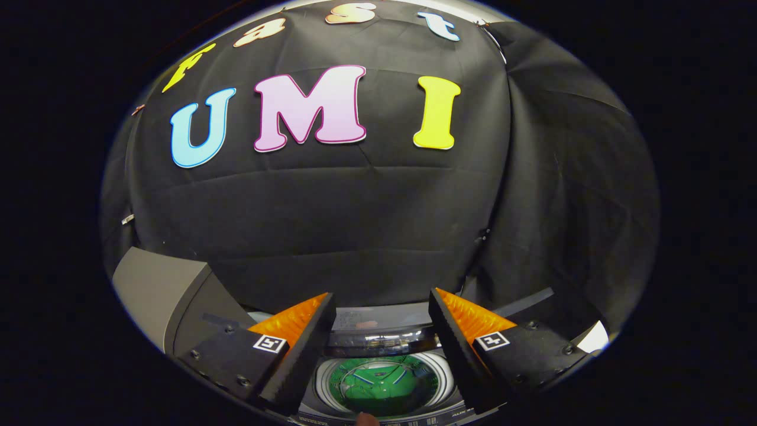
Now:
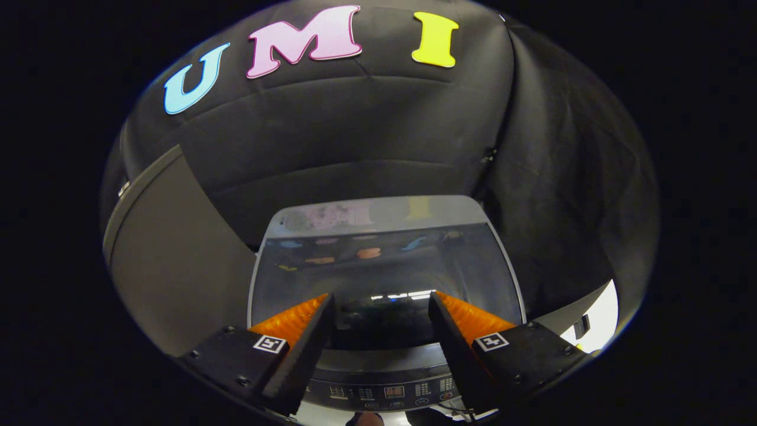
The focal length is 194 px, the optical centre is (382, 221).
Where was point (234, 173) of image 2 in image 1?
[240, 246]
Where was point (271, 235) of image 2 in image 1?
hidden
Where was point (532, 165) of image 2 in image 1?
[523, 242]
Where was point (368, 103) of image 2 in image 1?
[370, 197]
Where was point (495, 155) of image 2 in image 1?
[488, 235]
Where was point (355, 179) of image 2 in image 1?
[356, 265]
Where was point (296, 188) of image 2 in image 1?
[300, 269]
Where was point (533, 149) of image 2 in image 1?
[524, 226]
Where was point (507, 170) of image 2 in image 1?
[500, 248]
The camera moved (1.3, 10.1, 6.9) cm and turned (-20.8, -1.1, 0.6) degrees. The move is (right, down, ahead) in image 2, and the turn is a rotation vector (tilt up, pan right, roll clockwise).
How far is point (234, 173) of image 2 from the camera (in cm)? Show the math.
Match in image 1: (240, 246)
Lens distortion: too large to triangulate
Estimated depth ≈ 54.3 cm
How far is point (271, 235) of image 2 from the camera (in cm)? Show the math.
Match in image 1: hidden, so can't triangulate
Estimated depth ≈ 29.8 cm
